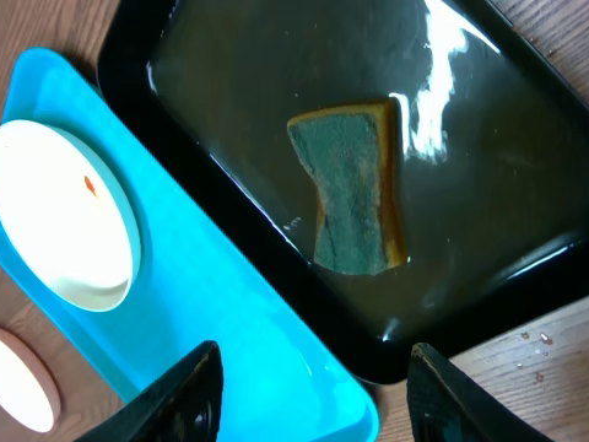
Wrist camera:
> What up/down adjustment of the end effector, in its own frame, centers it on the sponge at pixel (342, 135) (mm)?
Target offset 24 mm up.
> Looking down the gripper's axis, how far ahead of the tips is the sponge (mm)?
136 mm forward.
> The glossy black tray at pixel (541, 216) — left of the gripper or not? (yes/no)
No.
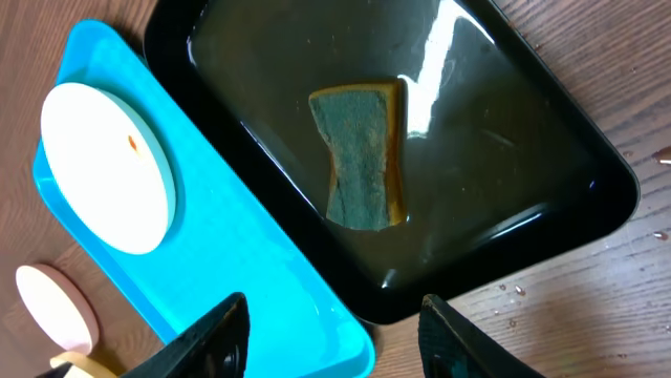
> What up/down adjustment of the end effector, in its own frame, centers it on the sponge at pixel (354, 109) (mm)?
Target offset 28 mm up.
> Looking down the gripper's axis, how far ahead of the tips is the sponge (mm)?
136 mm forward.
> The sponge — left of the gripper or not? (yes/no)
No.
